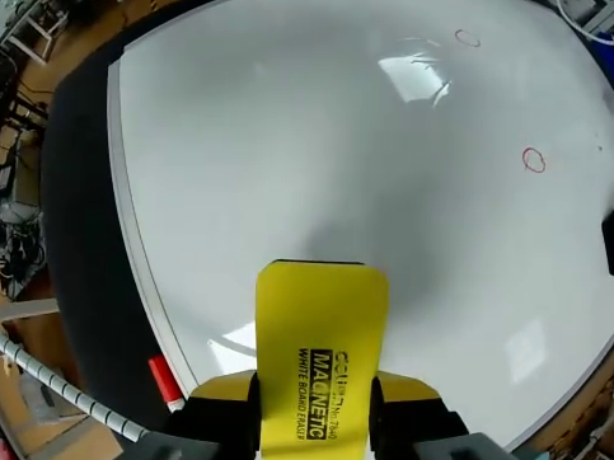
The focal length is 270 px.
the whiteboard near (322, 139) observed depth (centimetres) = 18.5
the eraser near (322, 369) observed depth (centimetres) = 8.3
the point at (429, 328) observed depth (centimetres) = 16.5
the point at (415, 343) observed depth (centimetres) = 16.3
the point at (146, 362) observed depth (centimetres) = 16.7
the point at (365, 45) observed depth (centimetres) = 20.0
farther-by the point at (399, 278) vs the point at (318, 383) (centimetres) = 8.8
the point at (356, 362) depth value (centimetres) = 8.3
